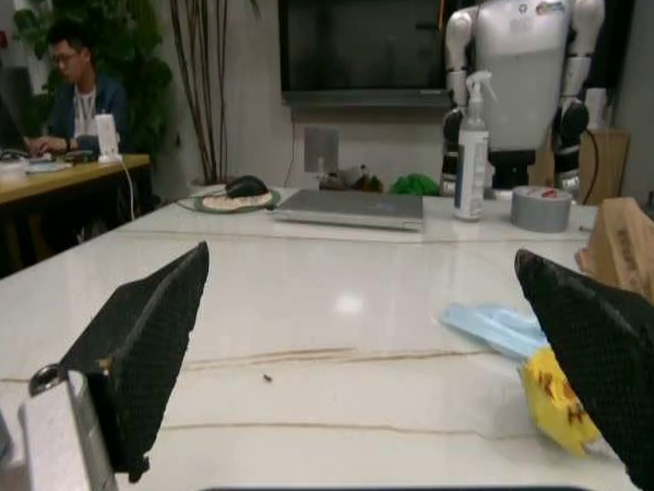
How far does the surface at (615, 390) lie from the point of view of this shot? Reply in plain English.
Roughly 83 mm from the viewpoint.
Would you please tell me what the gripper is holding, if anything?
It isn't holding anything.
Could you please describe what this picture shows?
A gripper's two black fingers reach over a white tabletop with brown veins, which holds a closed laptop, a spray bottle, a roll of tape and some crumpled items, while a person works at a desk and a humanoid robot stands in the background.
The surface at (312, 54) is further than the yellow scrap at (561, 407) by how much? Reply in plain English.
I'd say 2130 mm.
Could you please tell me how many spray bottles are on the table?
One spray bottle.
